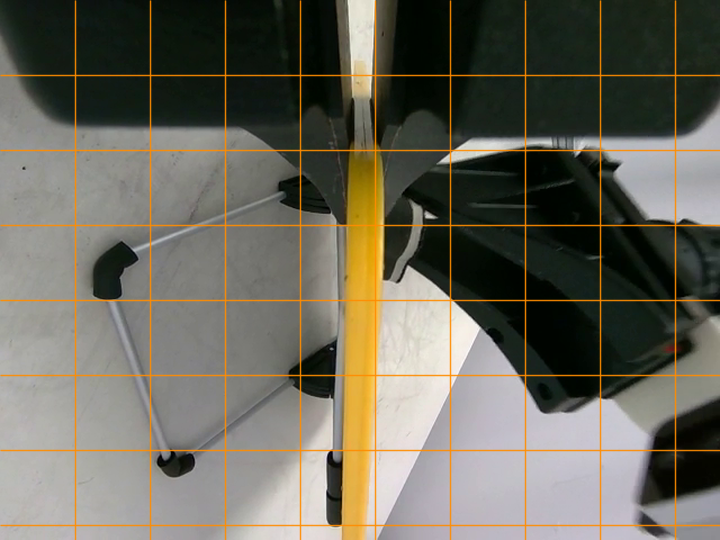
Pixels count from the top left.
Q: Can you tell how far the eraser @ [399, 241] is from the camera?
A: The eraser @ [399, 241] sits 18.8 centimetres from the camera.
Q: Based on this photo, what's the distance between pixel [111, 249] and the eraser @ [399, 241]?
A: Pixel [111, 249] and the eraser @ [399, 241] sit about 12.4 centimetres from each other.
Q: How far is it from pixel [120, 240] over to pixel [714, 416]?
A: Going straight from pixel [120, 240] to pixel [714, 416] covers 24.3 centimetres.
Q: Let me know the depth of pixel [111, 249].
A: Looking through the camera, pixel [111, 249] is about 18.8 centimetres away.
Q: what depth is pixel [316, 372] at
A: Measured from the camera, pixel [316, 372] is 33.1 centimetres away.
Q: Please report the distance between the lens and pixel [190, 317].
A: The camera is separated from pixel [190, 317] by 23.7 centimetres.
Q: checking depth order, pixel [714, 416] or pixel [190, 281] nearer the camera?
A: For pixel [714, 416] versus pixel [190, 281], closer to the camera is pixel [714, 416].
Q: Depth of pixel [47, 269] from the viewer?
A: The estimated depth of pixel [47, 269] from the camera is 17.2 centimetres.
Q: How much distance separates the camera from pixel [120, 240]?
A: From where the picture was taken, pixel [120, 240] is about 19.1 centimetres away.
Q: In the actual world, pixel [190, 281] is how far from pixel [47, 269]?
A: The Euclidean distance from pixel [190, 281] to pixel [47, 269] measures 6.7 centimetres.
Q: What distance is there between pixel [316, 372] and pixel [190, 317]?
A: distance from pixel [316, 372] to pixel [190, 317] is roughly 12.3 centimetres
